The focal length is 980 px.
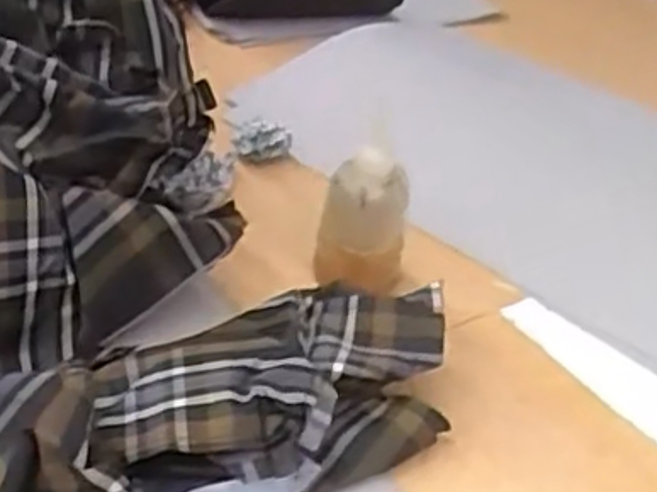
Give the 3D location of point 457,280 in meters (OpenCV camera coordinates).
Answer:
(0.098, 0.026, 0.752)

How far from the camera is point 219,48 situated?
3.419 feet

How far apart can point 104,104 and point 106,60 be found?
9.6 centimetres

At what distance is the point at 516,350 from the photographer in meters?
0.719

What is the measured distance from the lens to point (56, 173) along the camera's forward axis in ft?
1.991

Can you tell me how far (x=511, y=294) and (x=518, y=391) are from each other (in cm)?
9.2

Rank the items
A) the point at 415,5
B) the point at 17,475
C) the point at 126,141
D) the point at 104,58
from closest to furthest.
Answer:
the point at 17,475, the point at 126,141, the point at 104,58, the point at 415,5

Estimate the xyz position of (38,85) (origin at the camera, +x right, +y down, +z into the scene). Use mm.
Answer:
(-182, -101, 602)

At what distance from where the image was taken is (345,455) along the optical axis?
587 millimetres

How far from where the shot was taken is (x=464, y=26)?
1.162 meters

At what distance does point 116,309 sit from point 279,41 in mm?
530

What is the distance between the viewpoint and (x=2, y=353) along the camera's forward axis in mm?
595

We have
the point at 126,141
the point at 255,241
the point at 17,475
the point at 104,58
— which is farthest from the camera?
the point at 255,241

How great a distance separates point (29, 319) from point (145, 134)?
0.135 meters

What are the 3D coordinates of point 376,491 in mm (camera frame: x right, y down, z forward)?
(28, 144, 580)

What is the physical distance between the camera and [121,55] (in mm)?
698

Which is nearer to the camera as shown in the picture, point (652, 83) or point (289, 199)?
point (289, 199)

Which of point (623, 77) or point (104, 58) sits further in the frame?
point (623, 77)

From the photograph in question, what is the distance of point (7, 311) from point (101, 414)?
0.093 meters

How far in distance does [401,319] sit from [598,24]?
2.395 ft

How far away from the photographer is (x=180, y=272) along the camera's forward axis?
2.127 feet

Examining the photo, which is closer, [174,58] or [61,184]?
[61,184]

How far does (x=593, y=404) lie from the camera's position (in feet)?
2.212
